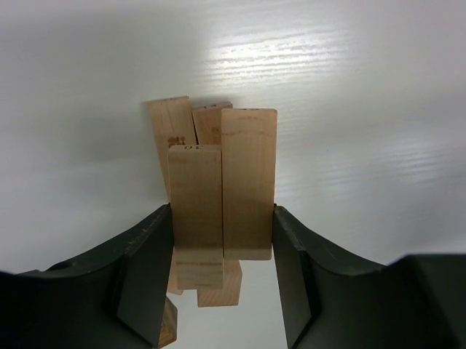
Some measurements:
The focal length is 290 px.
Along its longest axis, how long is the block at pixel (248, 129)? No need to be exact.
8 cm end to end.
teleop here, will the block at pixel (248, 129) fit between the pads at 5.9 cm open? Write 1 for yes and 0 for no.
1
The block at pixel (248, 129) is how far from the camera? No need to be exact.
It's about 13 cm away.
